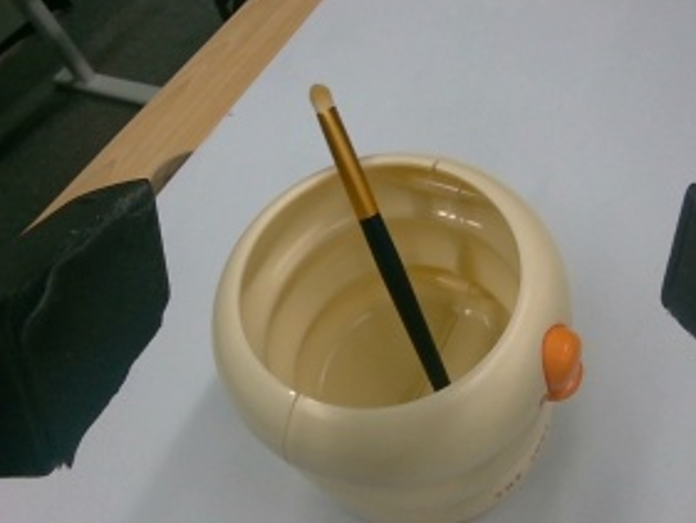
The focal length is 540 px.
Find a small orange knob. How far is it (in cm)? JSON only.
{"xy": [561, 363], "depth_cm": 13.1}
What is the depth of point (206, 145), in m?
0.350
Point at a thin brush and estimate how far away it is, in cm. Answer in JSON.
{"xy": [377, 234], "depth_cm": 16.9}
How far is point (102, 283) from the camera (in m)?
0.074
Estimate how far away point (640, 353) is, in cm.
21.9
